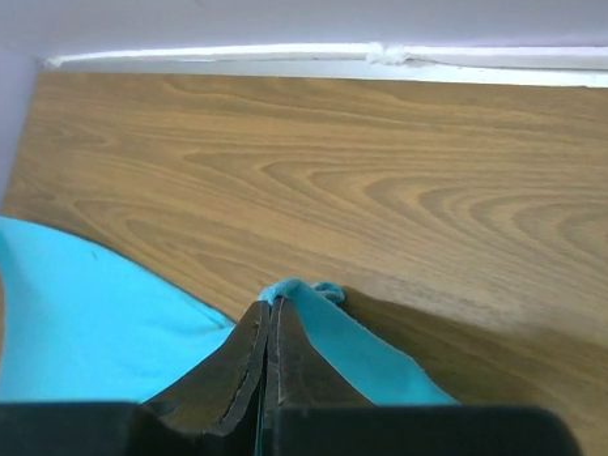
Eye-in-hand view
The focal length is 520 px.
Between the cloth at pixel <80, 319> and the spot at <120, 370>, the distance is 8.7 centimetres.
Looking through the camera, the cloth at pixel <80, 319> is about 47.6 centimetres away.
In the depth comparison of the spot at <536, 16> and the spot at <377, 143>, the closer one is the spot at <536, 16>.
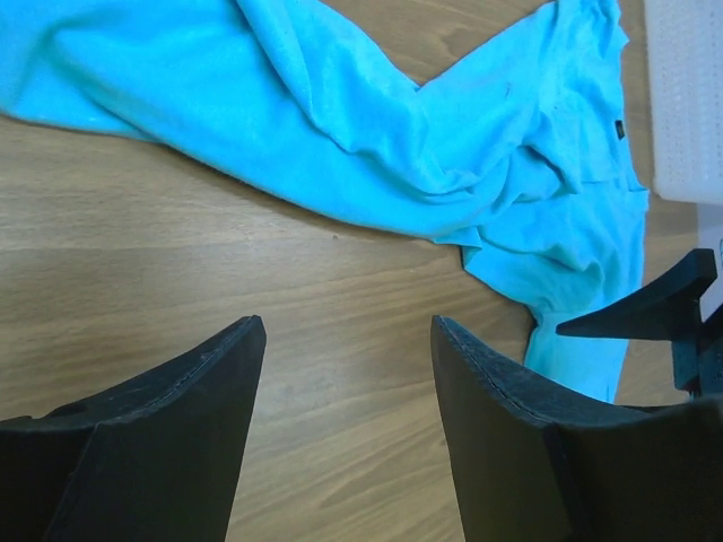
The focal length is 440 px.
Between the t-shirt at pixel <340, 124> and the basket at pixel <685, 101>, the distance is 49.0 centimetres.
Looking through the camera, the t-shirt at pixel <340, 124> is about 21.5 centimetres away.
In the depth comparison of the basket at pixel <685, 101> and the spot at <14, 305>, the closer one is the spot at <14, 305>.
